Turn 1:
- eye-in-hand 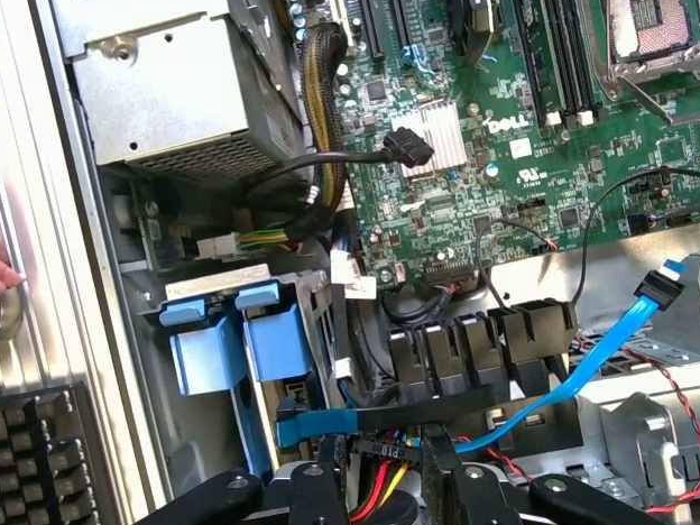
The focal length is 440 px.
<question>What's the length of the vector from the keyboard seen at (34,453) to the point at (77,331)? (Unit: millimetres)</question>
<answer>That's roughly 93 mm.</answer>
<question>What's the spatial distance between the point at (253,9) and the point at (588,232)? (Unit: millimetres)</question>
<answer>Best guess: 242 mm.</answer>
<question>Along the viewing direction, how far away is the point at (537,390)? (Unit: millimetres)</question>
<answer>The point at (537,390) sits about 229 mm away.</answer>
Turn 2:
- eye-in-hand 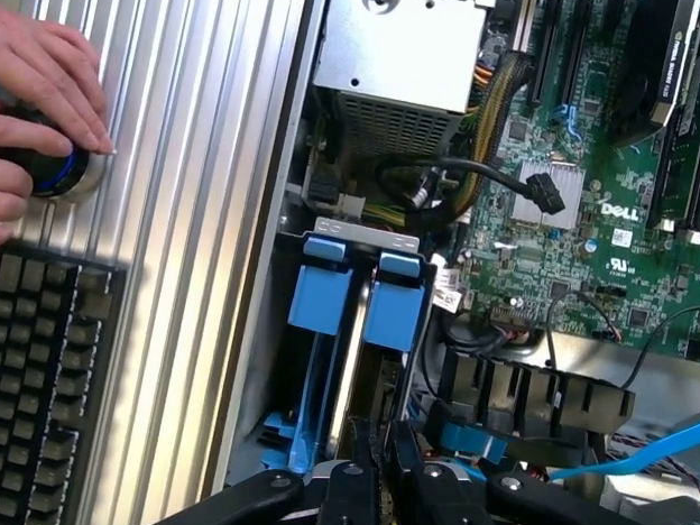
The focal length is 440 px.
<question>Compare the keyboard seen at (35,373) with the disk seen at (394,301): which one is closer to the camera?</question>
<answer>The disk sits closer.</answer>
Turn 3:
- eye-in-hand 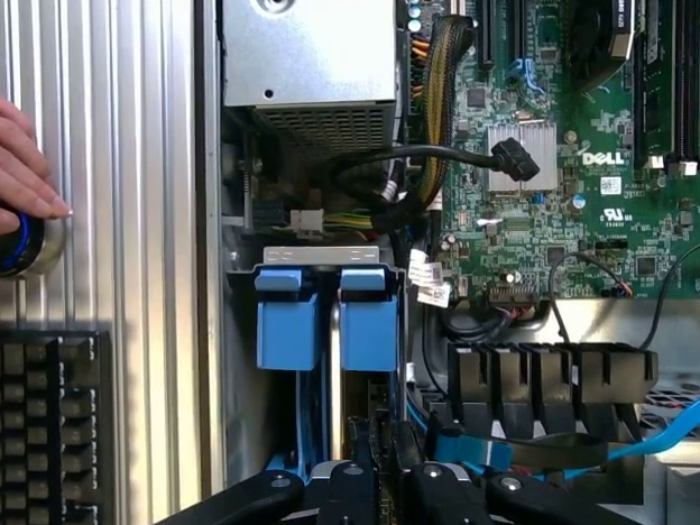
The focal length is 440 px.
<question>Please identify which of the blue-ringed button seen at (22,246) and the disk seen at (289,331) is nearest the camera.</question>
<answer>It's the disk.</answer>
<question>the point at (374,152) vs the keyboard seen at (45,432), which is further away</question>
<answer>The keyboard seen at (45,432), it's more distant.</answer>
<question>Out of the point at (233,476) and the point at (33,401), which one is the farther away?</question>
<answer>Probably the point at (33,401).</answer>
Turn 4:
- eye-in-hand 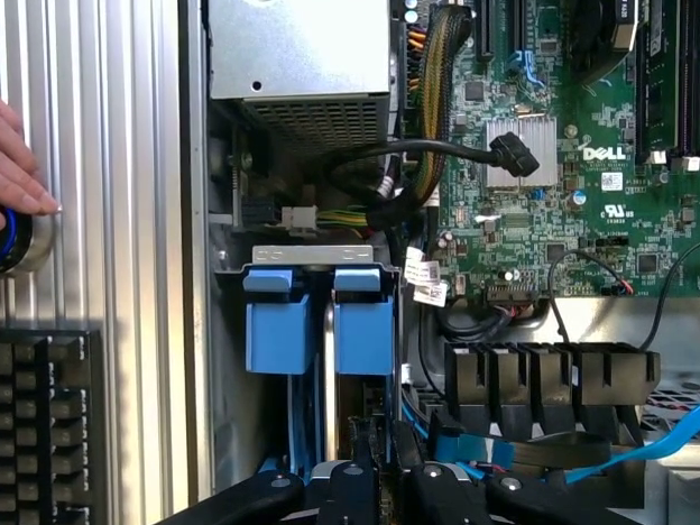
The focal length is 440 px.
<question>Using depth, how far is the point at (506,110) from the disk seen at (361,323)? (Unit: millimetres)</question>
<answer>Best guess: 203 mm.</answer>
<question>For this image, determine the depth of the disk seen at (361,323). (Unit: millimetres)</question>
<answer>Depth: 161 mm.</answer>
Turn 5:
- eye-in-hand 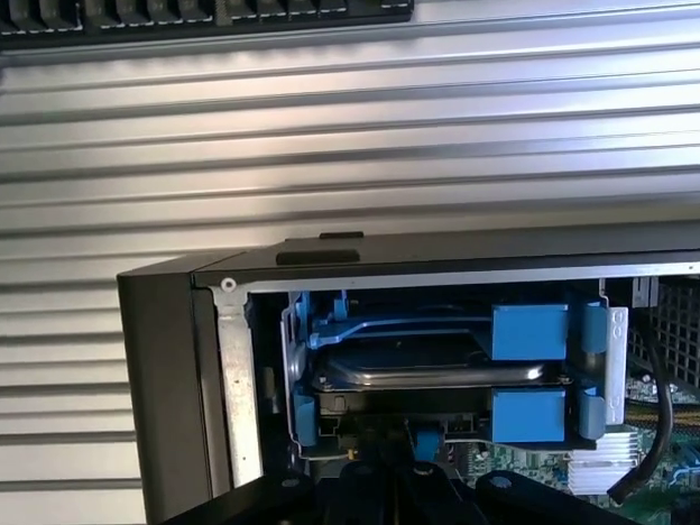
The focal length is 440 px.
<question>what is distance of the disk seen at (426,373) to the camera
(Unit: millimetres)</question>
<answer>I'd say 168 mm.</answer>
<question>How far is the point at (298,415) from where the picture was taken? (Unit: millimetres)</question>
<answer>It's 161 mm away.</answer>
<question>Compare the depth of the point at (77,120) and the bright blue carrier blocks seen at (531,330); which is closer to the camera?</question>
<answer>Going with the bright blue carrier blocks seen at (531,330).</answer>
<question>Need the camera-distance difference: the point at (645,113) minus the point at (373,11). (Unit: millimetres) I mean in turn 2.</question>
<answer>By about 77 mm.</answer>
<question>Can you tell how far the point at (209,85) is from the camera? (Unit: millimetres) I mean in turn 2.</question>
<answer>Looks like 356 mm.</answer>
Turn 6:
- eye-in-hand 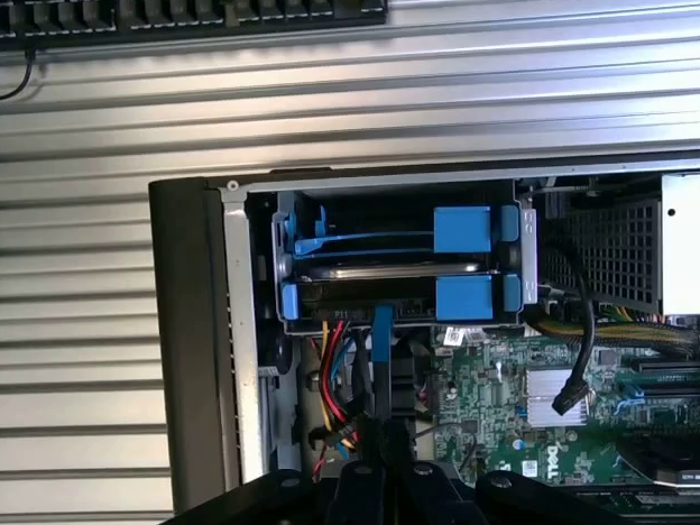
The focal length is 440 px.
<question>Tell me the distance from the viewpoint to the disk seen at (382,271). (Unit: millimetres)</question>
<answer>The disk seen at (382,271) sits about 218 mm away.</answer>
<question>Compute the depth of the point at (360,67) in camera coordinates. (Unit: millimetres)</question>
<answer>Approximately 364 mm.</answer>
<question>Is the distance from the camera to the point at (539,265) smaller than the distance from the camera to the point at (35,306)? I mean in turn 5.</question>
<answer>yes</answer>
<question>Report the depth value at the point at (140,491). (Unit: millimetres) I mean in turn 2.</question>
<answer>The depth is 351 mm.</answer>
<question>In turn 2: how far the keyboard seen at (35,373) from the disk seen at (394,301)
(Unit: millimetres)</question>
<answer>I'd say 287 mm.</answer>
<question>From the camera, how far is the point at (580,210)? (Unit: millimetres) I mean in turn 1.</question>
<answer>It's roughly 304 mm from the lens.</answer>
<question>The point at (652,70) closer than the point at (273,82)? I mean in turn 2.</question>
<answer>yes</answer>
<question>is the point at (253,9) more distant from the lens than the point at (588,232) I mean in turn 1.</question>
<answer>no</answer>
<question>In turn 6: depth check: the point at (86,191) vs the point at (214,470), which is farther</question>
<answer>The point at (86,191), it's more distant.</answer>
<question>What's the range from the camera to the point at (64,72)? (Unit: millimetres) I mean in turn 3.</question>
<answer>Roughly 343 mm from the viewpoint.</answer>
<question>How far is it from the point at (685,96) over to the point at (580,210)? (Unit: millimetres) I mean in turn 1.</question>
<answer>About 102 mm.</answer>
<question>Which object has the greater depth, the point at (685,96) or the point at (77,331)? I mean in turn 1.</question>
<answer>The point at (77,331), I'd say.</answer>
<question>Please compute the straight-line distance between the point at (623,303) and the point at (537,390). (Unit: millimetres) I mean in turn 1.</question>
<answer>Around 134 mm, point to point.</answer>
